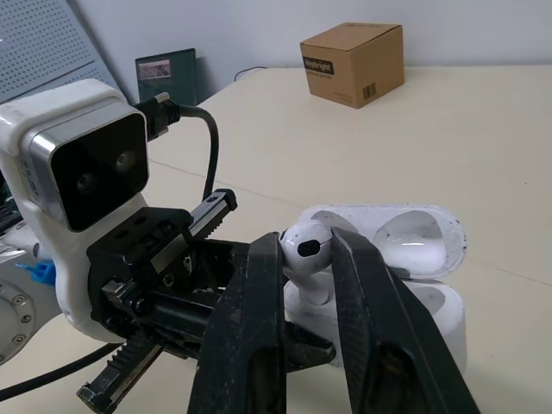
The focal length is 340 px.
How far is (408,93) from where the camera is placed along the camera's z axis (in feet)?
1.72

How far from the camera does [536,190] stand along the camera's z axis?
1.010 feet

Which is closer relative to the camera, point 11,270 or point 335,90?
point 11,270

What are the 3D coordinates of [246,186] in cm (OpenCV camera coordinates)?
(-4.1, -2.8, 44.5)

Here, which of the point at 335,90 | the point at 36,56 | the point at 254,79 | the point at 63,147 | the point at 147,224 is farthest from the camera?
the point at 36,56

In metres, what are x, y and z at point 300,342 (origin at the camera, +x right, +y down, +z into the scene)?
(0.007, 0.041, 0.101)

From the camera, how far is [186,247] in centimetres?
15.2

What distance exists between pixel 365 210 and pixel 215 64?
0.91 metres

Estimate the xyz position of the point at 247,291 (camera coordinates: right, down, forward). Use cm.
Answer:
(-0.6, 1.7, 6.9)

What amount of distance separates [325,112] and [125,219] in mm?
455

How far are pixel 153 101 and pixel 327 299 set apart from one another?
0.377ft

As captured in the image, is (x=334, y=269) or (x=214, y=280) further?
(x=214, y=280)

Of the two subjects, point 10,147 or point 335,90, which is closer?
point 10,147

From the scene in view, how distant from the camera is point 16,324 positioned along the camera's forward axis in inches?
6.61

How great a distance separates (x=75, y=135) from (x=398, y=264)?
11.1 cm

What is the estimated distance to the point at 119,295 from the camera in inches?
4.82

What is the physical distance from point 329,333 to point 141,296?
0.07m

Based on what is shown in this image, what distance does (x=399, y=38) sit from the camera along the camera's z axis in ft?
1.64

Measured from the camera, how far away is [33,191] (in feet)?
0.38

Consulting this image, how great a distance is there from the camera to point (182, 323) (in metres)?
0.12

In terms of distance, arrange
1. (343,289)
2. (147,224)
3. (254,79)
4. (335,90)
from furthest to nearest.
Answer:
(254,79) → (335,90) → (147,224) → (343,289)

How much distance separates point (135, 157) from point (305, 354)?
0.10 metres

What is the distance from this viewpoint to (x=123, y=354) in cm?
13.7
